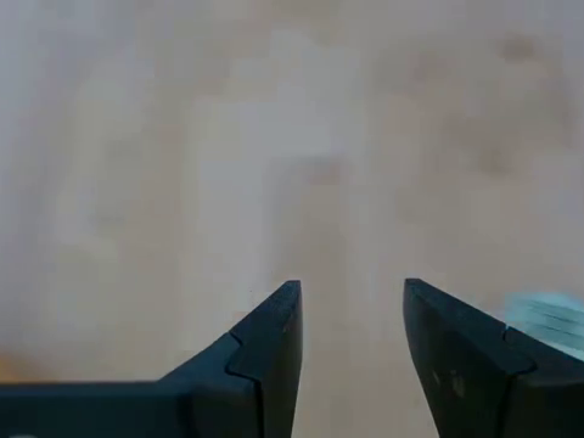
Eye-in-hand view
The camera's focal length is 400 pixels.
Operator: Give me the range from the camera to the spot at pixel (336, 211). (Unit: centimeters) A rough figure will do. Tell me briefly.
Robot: About 23 cm from the camera.
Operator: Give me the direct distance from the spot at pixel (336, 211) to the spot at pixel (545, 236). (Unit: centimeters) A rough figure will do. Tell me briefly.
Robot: Just about 12 cm.
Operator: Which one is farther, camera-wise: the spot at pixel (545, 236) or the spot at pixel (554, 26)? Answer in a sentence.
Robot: That's the spot at pixel (554, 26).
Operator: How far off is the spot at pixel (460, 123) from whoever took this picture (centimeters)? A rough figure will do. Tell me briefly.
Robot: Close to 24 cm.
